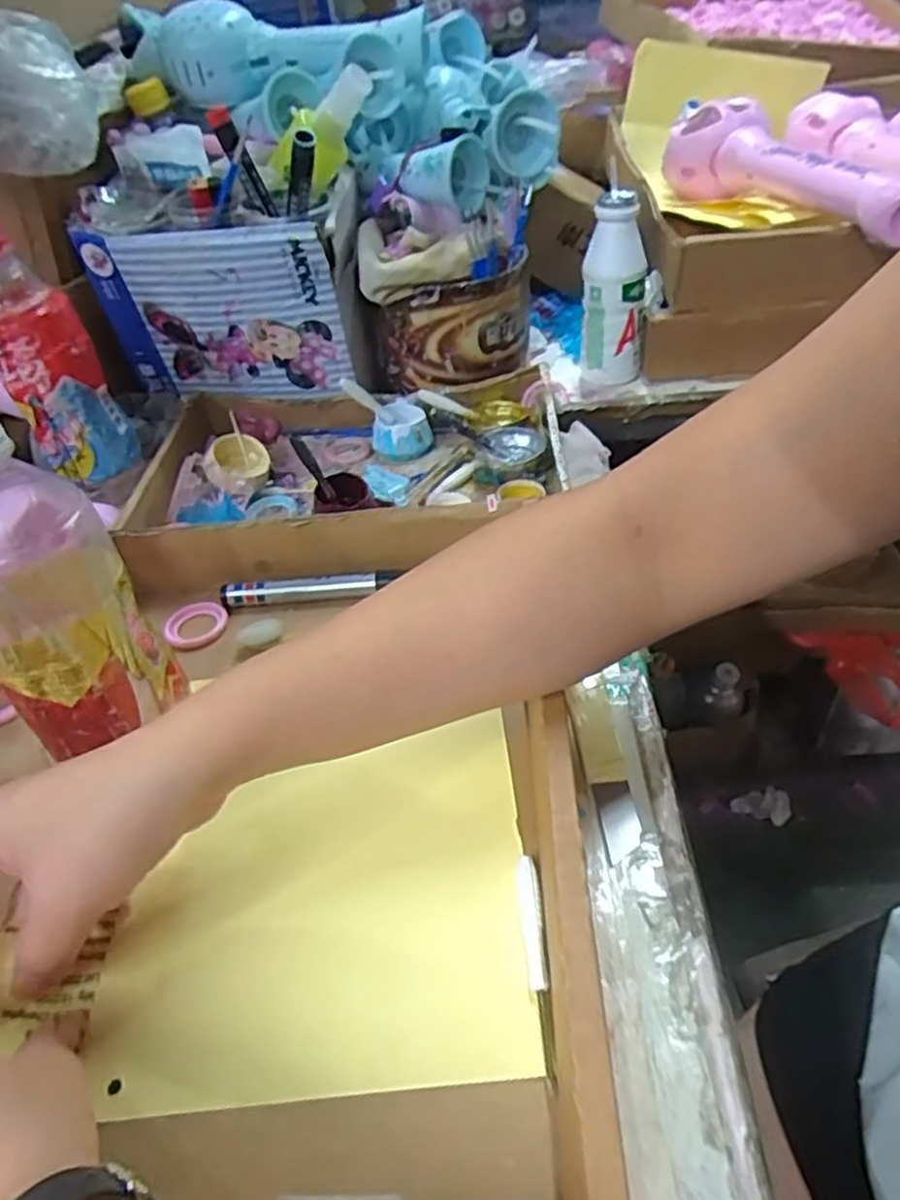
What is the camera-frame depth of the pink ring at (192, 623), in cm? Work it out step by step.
Opposite edges: (163, 626), (227, 626)
True span across the line of sight ≈ 3.9 cm
Span in pixels = 227 - 163 = 64 px
Focal length ≈ 730 px
Distance = focal length * true span / span in pixels = 730 * 3.9 / 64 = 44.5 cm
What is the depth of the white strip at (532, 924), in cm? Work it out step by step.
Opposite edges: (524, 855), (540, 994)
True span across the line of sight ≈ 5.6 cm
Span in pixels = sqrt((540 - 524)^2 + (994 - 855)^2) = 140 px
Distance = focal length * true span / span in pixels = 730 * 5.6 / 140 = 29.2 cm
